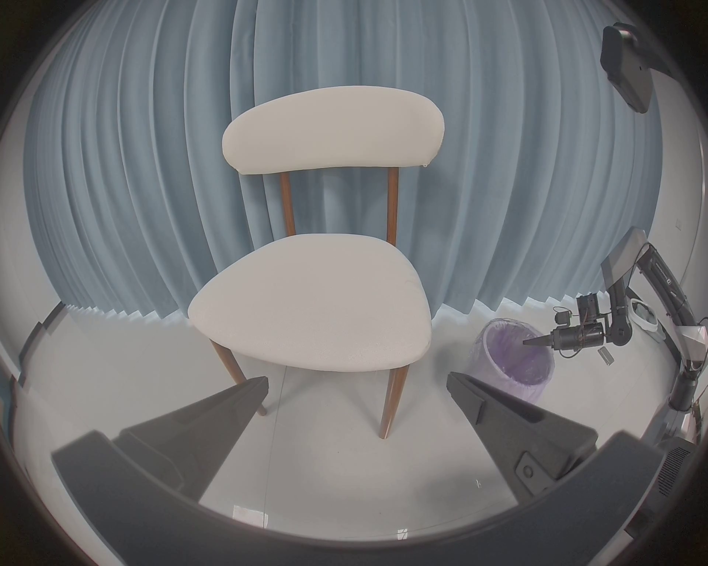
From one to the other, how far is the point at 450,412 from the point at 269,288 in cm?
62.6

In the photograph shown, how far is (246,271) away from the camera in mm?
344

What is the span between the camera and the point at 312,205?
1.961ft

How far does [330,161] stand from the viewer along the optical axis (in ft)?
1.240

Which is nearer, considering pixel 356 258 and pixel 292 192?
pixel 356 258

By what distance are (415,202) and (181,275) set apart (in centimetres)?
93.5

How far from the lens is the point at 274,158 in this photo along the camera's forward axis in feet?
1.156

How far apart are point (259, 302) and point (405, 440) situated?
0.537 meters

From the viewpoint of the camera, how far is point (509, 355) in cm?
46.5

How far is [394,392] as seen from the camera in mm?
307

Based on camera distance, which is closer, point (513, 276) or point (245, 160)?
point (245, 160)

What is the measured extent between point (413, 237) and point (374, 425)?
0.637m

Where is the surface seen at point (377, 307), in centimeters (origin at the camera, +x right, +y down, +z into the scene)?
(3.4, 3.5, 27.6)

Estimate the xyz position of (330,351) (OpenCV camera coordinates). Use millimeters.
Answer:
(-28, 83, 223)

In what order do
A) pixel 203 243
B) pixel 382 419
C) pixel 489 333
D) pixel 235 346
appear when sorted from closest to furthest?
pixel 235 346 → pixel 382 419 → pixel 489 333 → pixel 203 243

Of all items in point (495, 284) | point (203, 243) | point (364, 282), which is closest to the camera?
point (364, 282)

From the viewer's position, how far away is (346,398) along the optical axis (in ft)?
1.838

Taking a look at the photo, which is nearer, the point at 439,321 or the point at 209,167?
the point at 209,167

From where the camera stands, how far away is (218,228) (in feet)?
1.786

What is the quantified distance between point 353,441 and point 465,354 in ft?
1.694

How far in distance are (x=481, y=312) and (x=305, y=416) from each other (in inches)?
34.59

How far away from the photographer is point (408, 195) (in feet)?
1.915

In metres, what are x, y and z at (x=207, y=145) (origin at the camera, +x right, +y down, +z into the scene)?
(-0.412, -0.390, 0.380)
